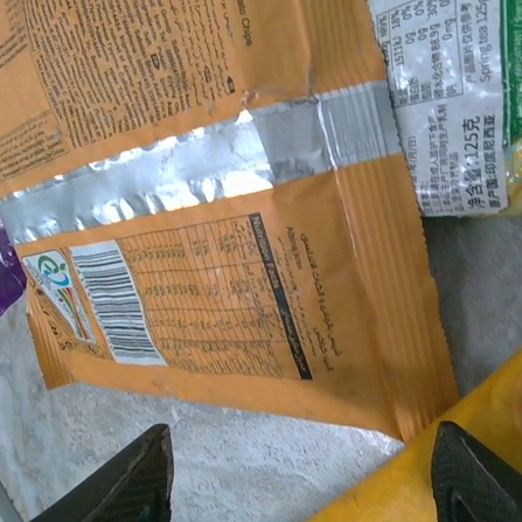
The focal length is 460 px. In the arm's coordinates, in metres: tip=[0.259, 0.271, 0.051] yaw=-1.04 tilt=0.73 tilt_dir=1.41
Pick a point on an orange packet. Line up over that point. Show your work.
Orange packet: at (266, 292)
Spot straight below the gripper: (360, 417)
Error right in the picture ≈ -0.018 m
Error up in the picture ≈ 0.031 m
Picture right, in the arm's axes = (cos(yaw), sin(yaw)) = (cos(-1.04), sin(-1.04)) = (0.506, -0.862)
Picture up, in the arm's axes = (-sin(yaw), cos(yaw)) = (0.862, 0.506)
Move = error right · picture right + error up · picture up = -0.018 · (0.506, -0.862) + 0.031 · (0.862, 0.506) = (0.018, 0.031) m
New position = tip + move = (0.259, 0.271) + (0.018, 0.031) = (0.277, 0.302) m
Distance to move = √(0.018² + 0.031²) = 0.036 m
Lined up before the move (within 0.02 m)? 0.036 ≥ 0.02, so no
